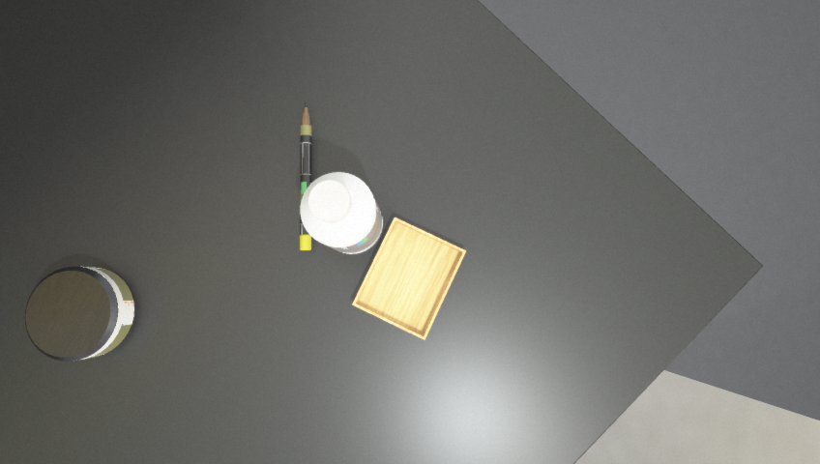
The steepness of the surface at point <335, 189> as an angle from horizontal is 0 degrees.
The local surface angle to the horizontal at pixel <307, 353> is 0 degrees.
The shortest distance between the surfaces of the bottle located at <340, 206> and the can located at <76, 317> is 7.5 inches.
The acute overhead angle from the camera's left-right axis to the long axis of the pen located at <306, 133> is 89 degrees.
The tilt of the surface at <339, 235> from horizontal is 55 degrees.
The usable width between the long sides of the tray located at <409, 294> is 2.8 inches.
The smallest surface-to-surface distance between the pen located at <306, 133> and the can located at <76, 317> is 6.5 inches.
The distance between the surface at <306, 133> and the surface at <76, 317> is 10.4 inches.
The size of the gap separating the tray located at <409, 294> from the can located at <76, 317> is 8.3 inches.
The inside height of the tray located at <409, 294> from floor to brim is 0.5 inches.
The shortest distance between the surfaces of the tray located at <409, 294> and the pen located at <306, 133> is 2.4 inches.
